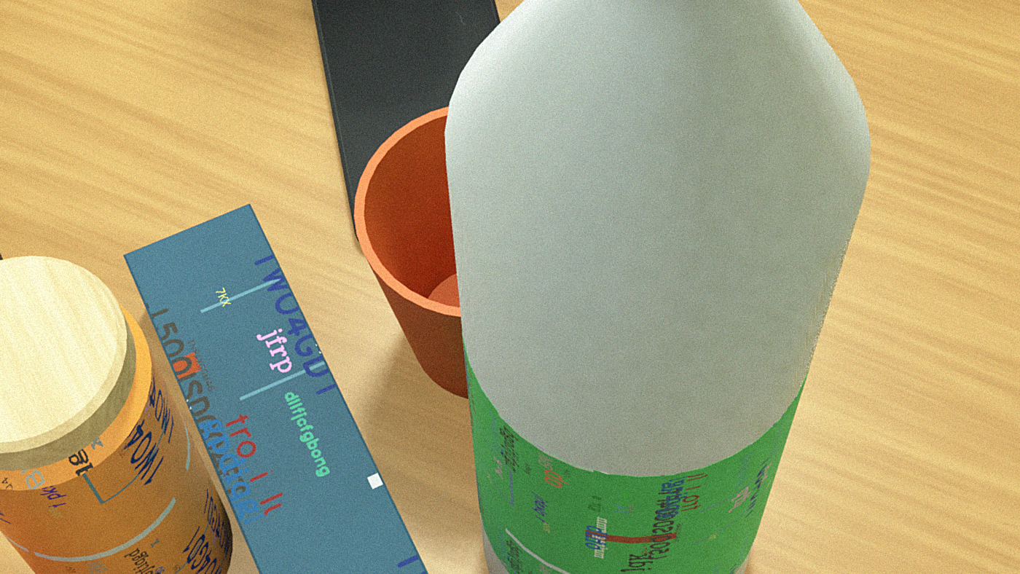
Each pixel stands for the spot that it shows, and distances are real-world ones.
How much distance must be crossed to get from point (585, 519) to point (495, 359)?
67mm

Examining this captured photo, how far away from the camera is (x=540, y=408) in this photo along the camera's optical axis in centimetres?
36.8

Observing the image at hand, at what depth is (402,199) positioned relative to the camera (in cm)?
53.6

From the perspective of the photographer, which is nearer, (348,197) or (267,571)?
(267,571)

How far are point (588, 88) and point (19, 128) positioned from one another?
0.388m

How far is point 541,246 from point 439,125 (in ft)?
0.708

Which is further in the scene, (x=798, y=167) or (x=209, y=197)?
(x=209, y=197)

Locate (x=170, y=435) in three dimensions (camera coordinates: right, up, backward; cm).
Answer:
(-9.3, -4.1, -44.7)

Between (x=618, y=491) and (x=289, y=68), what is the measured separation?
30.0 cm

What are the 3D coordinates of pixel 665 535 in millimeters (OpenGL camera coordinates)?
(40, -64, -420)

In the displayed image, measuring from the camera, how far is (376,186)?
516 millimetres

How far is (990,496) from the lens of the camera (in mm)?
544

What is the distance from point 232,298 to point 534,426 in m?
0.193

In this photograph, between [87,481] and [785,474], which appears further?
[785,474]

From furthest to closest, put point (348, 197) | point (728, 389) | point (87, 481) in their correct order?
point (348, 197)
point (87, 481)
point (728, 389)

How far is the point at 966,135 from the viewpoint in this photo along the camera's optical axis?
615mm

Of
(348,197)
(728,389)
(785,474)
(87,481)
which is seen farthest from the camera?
(348,197)

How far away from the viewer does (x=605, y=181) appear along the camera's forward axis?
302 mm

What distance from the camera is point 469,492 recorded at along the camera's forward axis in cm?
54.9

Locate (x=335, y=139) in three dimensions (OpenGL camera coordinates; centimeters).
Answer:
(-6.6, 5.6, -61.9)

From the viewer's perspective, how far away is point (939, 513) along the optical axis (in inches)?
21.33

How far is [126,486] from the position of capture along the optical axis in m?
0.431

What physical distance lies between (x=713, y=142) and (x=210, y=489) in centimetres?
25.7
